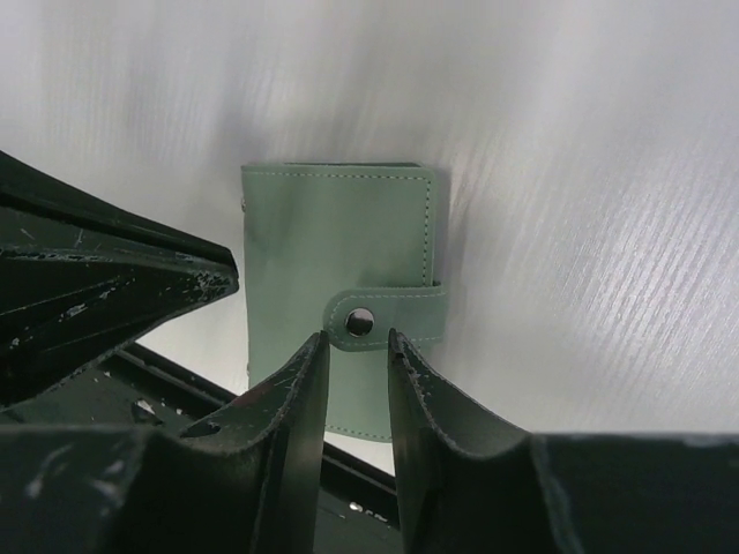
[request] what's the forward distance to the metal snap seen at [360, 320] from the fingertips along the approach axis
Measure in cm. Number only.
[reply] 0.8
